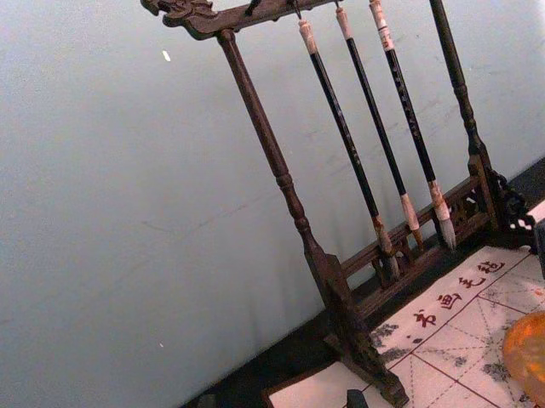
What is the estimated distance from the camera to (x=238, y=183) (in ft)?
1.198

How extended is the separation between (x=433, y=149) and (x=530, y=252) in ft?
0.698

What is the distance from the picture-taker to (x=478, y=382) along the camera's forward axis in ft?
0.720

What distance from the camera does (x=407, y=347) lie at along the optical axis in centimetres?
26.6

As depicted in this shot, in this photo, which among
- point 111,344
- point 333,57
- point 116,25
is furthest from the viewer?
point 333,57

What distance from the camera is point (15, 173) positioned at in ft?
0.966

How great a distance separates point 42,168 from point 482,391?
0.385m

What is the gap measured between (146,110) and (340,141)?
22.5 centimetres

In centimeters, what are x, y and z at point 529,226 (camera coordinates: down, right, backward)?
(2.7, 25.4, -33.1)

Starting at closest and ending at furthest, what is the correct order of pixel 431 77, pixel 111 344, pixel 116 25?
pixel 116 25 < pixel 111 344 < pixel 431 77

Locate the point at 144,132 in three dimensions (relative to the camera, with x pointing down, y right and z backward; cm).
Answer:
(-6.5, -12.7, -32.7)

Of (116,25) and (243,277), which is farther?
(243,277)

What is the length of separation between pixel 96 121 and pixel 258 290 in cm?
24.2

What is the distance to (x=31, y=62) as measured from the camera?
0.946 feet

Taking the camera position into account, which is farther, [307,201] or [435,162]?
[435,162]

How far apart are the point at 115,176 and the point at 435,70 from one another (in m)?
0.433

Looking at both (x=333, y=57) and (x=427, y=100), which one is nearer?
(x=333, y=57)

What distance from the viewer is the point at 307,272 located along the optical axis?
1.326ft

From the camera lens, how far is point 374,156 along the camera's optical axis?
0.437m

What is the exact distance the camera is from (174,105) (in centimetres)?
33.4

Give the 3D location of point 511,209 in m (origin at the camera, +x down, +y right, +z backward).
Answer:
(0.011, 0.242, -0.338)

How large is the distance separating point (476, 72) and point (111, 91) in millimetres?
493

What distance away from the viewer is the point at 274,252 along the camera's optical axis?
387 mm
